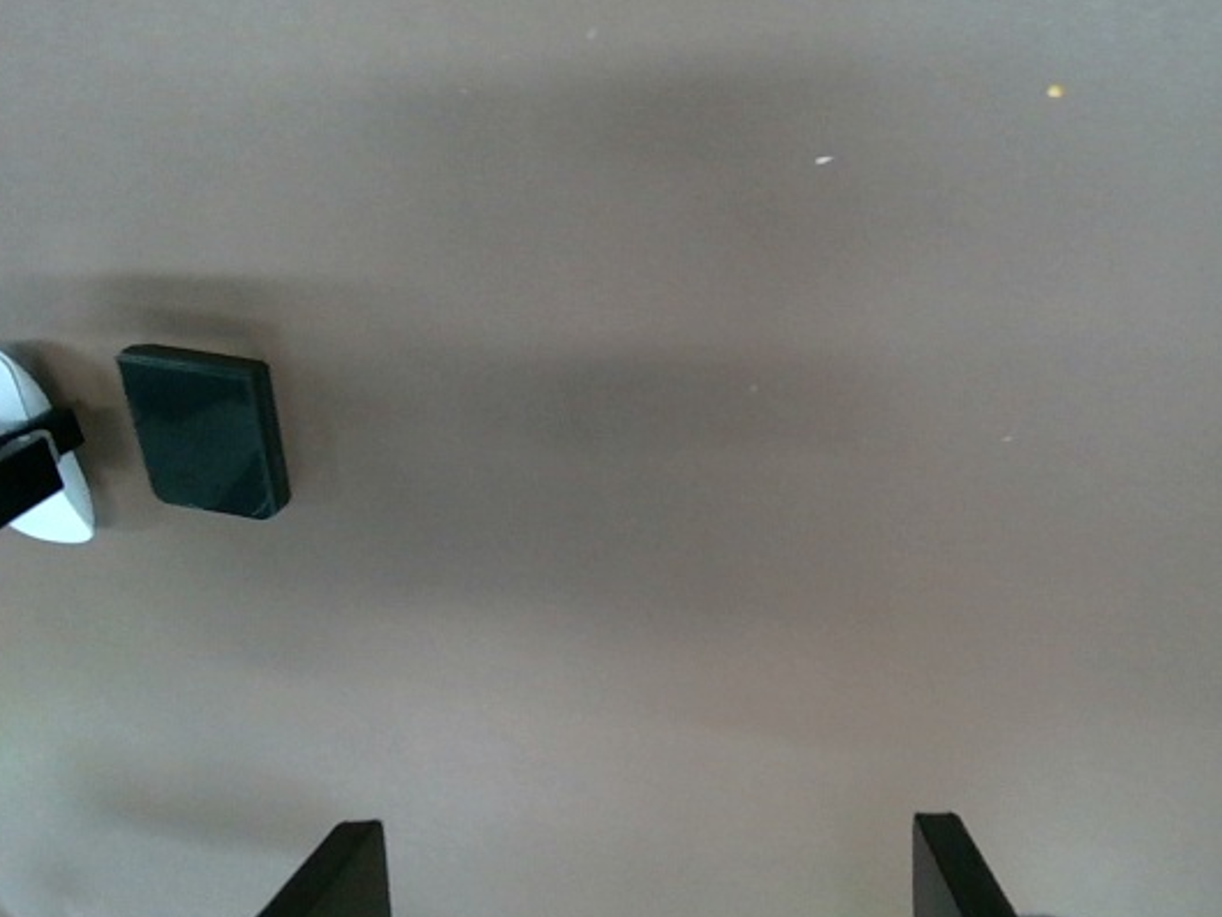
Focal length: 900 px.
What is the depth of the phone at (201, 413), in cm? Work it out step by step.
Actual span ≈ 8.6 cm
Edges: (190, 349), (219, 511)
Apparent span = √((219 - 190)² + (511 - 349)²) = 165 px
Distance from the camera = focal length · actual span / apparent span = 900 · 8.6 / 165 = 46.9 cm
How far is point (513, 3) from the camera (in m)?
0.33
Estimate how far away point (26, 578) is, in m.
0.54
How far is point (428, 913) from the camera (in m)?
0.63
